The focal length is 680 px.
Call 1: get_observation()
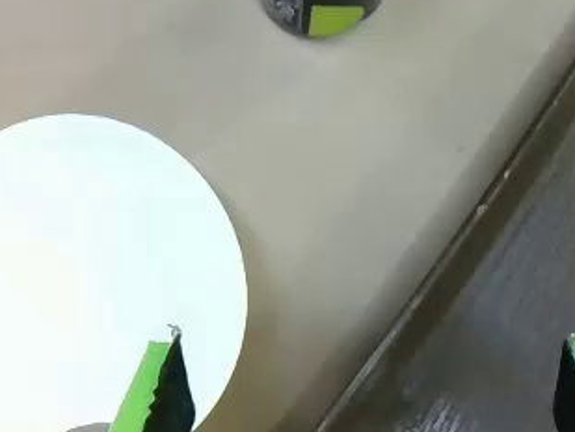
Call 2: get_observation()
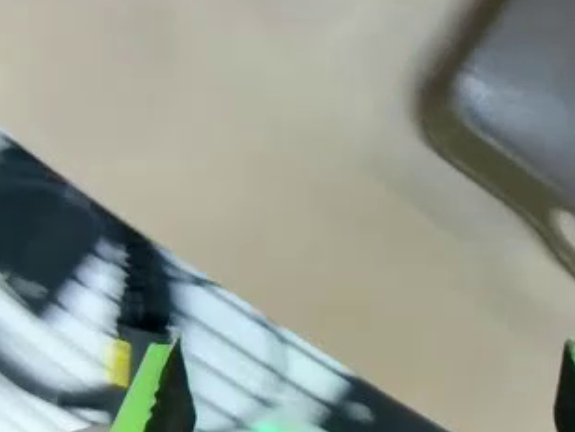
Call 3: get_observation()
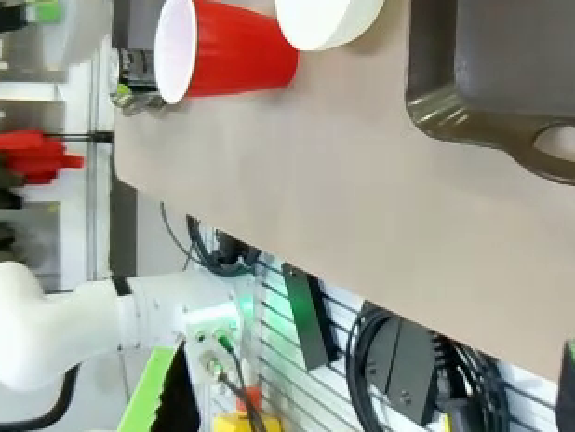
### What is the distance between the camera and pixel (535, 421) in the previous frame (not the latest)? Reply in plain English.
I'd estimate 37.8 cm.

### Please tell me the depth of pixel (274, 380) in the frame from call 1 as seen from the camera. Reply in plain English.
Roughly 24.9 cm from the viewpoint.

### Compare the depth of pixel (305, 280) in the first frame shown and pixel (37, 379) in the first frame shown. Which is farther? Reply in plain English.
I think pixel (305, 280) in the first frame shown.

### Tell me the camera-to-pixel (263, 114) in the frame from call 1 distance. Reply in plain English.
Depth: 25.9 cm.

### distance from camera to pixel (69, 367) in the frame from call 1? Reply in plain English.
It's about 20.4 cm away.

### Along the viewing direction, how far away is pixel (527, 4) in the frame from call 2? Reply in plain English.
Around 32.8 cm.

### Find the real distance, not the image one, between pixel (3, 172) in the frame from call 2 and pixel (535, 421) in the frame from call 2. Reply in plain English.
Best guess: 44.4 cm.

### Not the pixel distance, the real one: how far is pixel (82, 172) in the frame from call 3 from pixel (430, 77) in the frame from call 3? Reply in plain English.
Roughly 419.5 cm in a straight line.

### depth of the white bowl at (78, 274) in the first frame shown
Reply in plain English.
Around 20.9 cm.

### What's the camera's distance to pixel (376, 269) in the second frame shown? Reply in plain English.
37.2 cm from the camera.

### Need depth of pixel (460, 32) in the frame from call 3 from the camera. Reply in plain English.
It's roughly 40.6 cm from the lens.

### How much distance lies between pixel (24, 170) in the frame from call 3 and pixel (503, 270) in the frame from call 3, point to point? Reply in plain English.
Just about 410.4 cm.

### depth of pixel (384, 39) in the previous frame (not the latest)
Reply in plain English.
Looks like 34.5 cm.

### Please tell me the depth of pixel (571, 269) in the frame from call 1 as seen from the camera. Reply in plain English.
25.2 cm or so.

